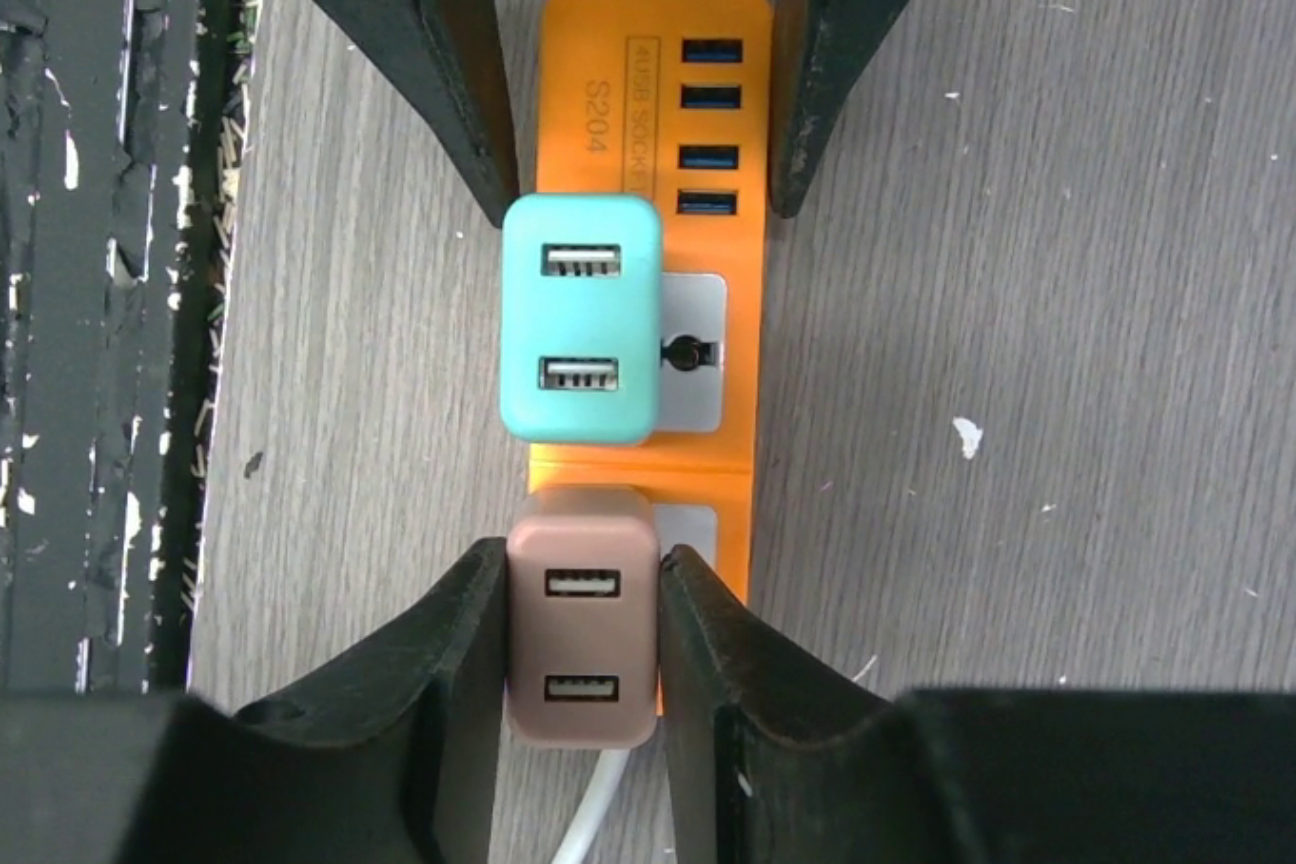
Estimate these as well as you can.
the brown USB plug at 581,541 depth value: 0.134 m.
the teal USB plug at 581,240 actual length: 0.039 m.
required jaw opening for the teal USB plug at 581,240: 0.025 m.
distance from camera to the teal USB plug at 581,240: 0.129 m.
